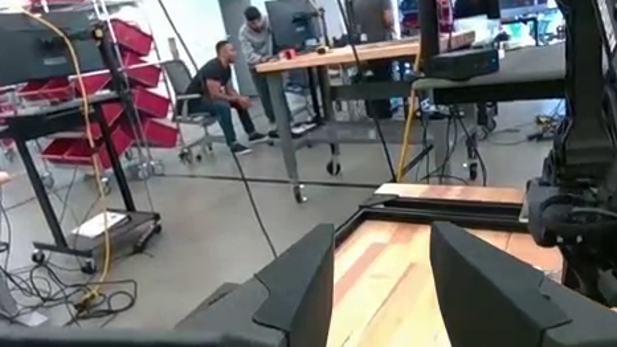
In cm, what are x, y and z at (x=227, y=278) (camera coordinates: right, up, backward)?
(-42.1, -55.1, -230.1)

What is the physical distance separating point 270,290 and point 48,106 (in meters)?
2.96

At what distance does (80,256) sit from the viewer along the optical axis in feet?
8.74

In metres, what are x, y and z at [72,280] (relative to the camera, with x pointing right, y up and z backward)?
(-1.354, -0.613, -2.592)

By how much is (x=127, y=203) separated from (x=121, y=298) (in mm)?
1023

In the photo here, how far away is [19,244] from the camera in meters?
3.07

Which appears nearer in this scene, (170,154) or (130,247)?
(130,247)

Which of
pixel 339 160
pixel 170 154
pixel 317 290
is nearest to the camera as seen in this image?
pixel 317 290

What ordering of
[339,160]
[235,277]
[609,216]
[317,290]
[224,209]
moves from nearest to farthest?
[317,290], [609,216], [235,277], [224,209], [339,160]

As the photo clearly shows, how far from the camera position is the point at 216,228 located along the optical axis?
9.685 ft

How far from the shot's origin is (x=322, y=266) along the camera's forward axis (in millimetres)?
80

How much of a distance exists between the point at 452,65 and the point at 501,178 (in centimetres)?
203.2

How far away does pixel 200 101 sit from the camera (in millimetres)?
4363

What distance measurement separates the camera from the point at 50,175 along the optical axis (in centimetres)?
423.9

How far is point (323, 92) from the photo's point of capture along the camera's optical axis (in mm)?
3416

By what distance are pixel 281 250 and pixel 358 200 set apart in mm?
739

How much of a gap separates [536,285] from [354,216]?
81.0 centimetres

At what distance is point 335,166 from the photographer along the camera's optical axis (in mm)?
3569

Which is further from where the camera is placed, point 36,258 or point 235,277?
point 36,258

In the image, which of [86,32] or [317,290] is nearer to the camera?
[317,290]

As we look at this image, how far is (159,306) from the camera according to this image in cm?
217.5

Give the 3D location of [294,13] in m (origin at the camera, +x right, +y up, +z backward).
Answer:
(-0.124, 1.522, -4.094)

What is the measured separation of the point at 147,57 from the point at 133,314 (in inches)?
100.15
